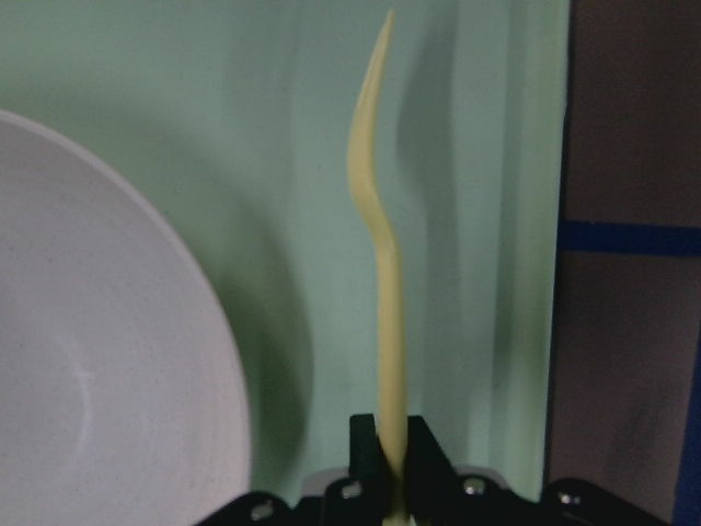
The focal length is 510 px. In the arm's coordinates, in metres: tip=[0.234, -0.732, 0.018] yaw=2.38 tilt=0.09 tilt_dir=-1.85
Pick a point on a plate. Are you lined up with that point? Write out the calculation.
Plate: pixel (125, 404)
Spot straight below the gripper: (389, 429)
Offset right in the picture ≈ -0.092 m
Offset up in the picture ≈ 0.010 m
Picture right, in the arm's axes = (cos(yaw), sin(yaw)) = (cos(2.38), sin(2.38)) = (-0.724, 0.690)
Picture up, in the arm's axes = (-sin(yaw), cos(yaw)) = (-0.690, -0.724)
Move = offset right × picture right + offset up × picture up = -0.092 × (-0.724, 0.690) + 0.010 × (-0.690, -0.724) = (0.060, -0.071) m
Target = tip + move = (0.234, -0.732) + (0.060, -0.071) = (0.294, -0.803) m
Distance to move = √(0.060² + (-0.071)²) = 0.093 m
Lined up (within 0.02 m)? 0.093 ≥ 0.02, so no
